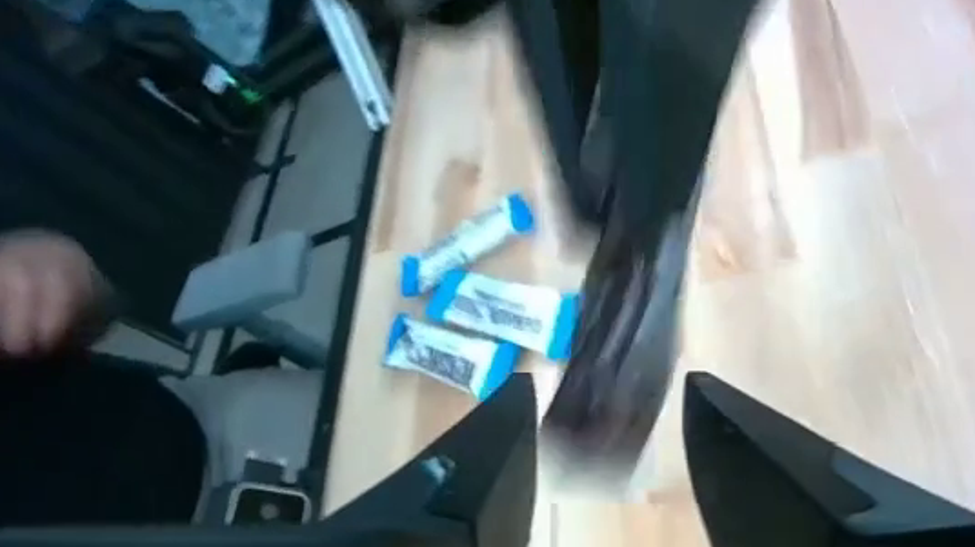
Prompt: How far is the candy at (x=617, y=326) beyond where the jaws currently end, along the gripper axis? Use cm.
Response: 1.2

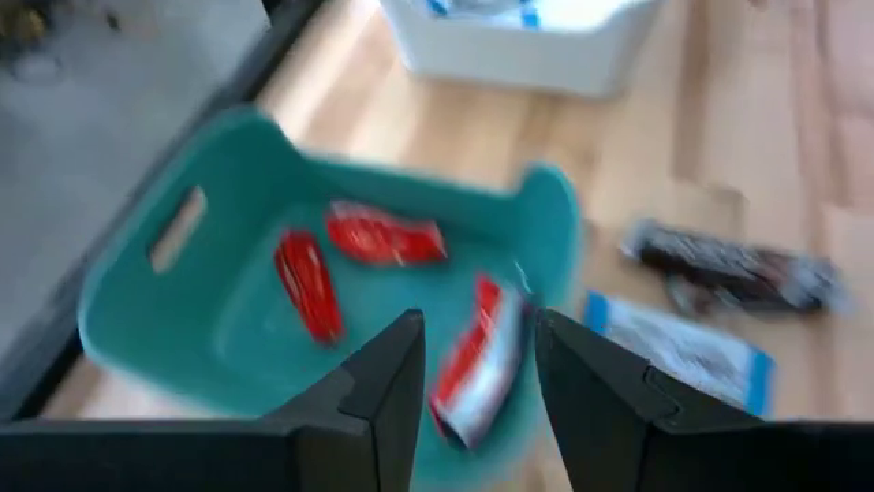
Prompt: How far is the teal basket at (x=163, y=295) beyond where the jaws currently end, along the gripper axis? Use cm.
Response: 10.9

